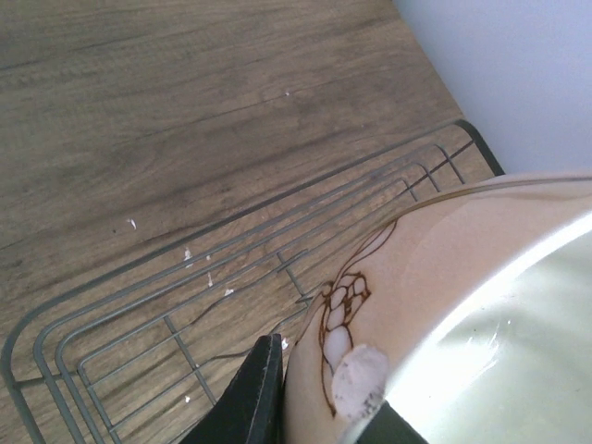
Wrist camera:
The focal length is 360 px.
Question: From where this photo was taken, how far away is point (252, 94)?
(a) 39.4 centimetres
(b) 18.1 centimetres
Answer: a

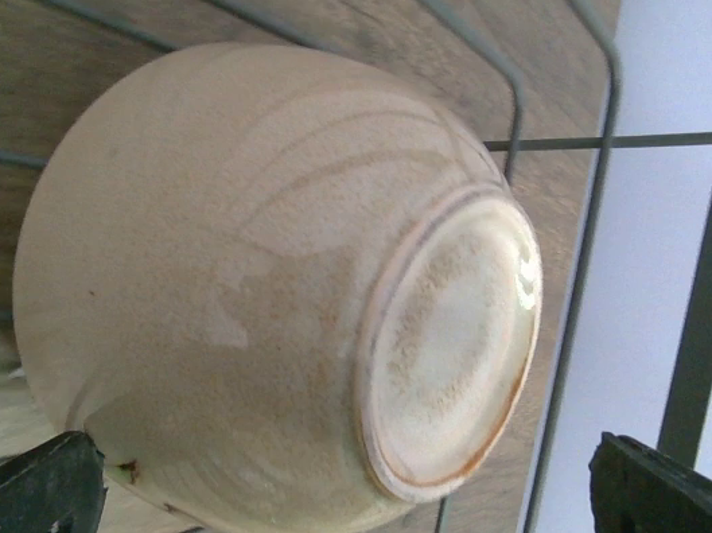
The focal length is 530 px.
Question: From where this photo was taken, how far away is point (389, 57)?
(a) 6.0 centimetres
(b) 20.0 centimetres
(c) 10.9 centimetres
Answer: b

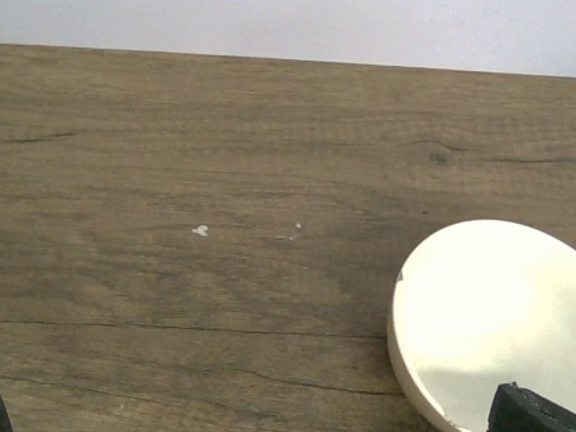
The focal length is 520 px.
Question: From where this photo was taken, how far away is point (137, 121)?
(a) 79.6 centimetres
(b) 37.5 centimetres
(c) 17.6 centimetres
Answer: b

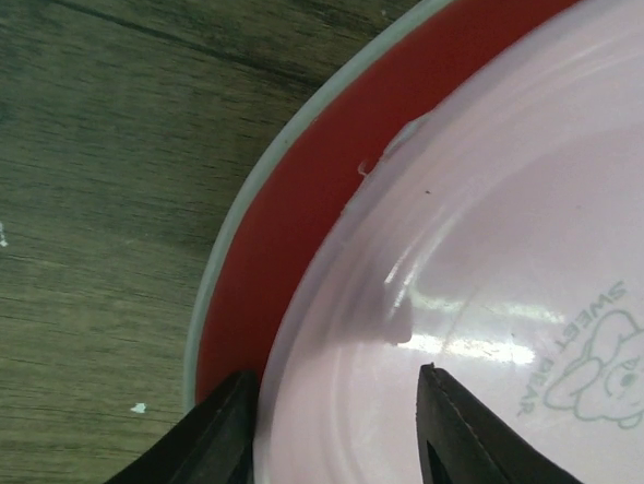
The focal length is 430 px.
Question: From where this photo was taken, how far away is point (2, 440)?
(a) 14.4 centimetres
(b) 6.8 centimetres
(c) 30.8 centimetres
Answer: a

